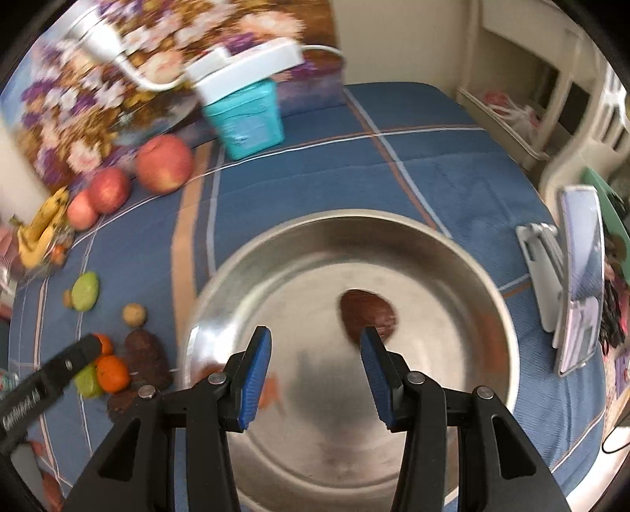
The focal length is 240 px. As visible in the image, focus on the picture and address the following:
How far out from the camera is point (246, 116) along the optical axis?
0.217 m

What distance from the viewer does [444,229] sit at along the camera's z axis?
0.191 metres

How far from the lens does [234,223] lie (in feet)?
0.705

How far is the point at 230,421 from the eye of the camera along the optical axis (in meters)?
0.060

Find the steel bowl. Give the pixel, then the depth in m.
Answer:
(453, 252), 0.151 m

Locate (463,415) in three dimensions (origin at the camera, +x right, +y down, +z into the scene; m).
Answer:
(0.051, 0.050, 0.060)

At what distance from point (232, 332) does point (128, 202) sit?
28.4 centimetres

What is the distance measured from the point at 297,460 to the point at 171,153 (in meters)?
0.329

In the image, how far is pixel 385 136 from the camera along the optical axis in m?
0.253

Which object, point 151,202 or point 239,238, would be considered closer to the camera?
point 239,238

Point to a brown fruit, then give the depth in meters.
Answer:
(364,311), 0.149 meters

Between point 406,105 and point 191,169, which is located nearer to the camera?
point 191,169

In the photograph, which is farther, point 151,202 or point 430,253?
point 151,202

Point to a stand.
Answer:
(579, 276)

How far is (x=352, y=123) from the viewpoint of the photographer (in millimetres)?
270

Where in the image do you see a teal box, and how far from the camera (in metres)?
[248, 118], 0.221 metres

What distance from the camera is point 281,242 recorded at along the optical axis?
0.579 feet

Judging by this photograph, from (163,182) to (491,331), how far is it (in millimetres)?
355

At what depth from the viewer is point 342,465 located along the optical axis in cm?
13.0

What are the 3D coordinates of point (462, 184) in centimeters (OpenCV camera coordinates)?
(15.9, -9.2, 21.1)

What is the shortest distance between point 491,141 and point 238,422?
404mm
